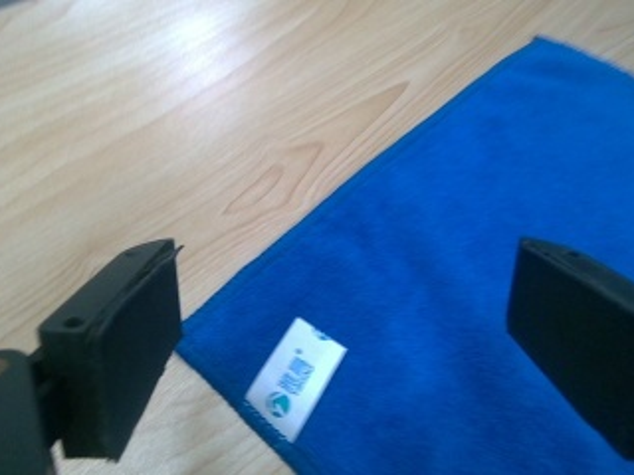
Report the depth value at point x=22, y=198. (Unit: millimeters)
172 mm
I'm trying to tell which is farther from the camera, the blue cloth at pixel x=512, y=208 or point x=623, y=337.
the blue cloth at pixel x=512, y=208
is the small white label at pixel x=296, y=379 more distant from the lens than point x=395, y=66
no
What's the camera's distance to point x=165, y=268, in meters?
0.088 m
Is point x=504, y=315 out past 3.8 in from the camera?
yes
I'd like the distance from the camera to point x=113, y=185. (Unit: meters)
0.182 m
